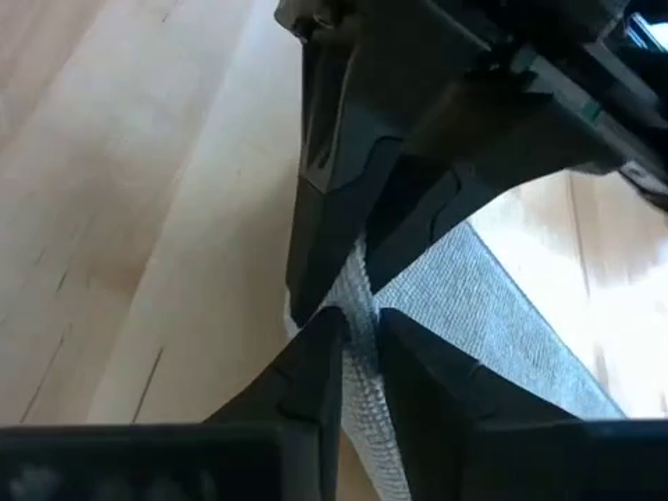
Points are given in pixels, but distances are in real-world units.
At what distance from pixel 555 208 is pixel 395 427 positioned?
23.3 centimetres

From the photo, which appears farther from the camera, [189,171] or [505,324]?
[505,324]

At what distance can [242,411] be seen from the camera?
61 mm

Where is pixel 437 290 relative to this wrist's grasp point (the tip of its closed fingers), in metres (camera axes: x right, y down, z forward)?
(0.034, -0.002, 0.077)

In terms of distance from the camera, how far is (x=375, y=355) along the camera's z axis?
0.345 ft

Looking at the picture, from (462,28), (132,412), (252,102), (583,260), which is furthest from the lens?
(583,260)

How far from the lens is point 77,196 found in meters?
0.12

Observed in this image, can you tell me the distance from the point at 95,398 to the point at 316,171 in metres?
0.07

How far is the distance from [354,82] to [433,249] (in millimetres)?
117

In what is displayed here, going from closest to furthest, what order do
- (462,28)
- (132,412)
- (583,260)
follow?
(462,28) < (132,412) < (583,260)

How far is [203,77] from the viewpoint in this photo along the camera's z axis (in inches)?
6.31

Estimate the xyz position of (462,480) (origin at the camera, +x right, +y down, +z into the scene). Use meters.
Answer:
(0.017, 0.031, 0.060)

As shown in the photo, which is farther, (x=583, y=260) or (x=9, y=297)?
(x=583, y=260)

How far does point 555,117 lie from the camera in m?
0.09

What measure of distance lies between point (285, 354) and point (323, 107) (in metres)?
0.06

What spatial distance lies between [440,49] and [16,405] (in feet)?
0.38

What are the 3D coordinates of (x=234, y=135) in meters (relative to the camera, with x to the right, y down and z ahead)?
(-0.035, -0.040, 0.159)

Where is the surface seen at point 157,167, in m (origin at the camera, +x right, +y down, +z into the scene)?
(-0.054, -0.025, 0.138)

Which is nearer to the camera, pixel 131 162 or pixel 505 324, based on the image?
pixel 131 162

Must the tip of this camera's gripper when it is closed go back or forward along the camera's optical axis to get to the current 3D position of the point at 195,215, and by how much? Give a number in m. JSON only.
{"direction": "forward", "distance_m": 0.030}

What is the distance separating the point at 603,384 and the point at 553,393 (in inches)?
2.18

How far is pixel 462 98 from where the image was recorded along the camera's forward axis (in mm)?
106

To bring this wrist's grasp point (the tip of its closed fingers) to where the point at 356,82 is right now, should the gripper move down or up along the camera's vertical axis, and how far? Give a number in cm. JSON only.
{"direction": "up", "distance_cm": 5.0}

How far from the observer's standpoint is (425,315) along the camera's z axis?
17.7 centimetres

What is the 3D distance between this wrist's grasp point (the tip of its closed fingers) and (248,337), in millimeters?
43

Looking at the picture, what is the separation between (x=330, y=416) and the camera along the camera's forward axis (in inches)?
2.70

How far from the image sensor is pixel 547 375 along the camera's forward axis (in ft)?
0.69
